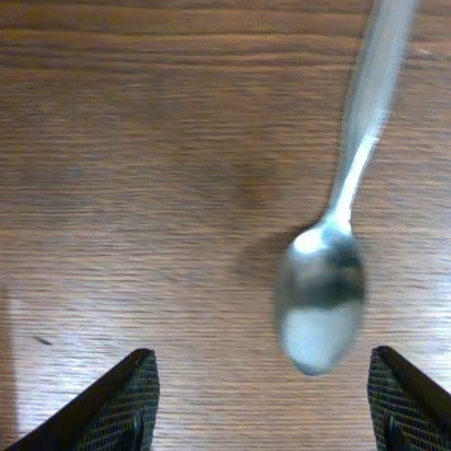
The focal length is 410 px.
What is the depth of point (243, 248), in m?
0.123
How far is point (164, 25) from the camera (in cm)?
10.1
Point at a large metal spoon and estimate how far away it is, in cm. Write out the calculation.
Pixel: (322, 278)
Endpoints: (307, 374), (367, 27)
Span in pixels = √((367 − 307)² + (374 − 27)²) = 352 px
Actual span ≈ 10.6 cm
Distance from the camera = focal length × actual span ÷ span in pixels = 410 × 10.6 ÷ 352 = 12.3 cm
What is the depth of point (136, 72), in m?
0.105
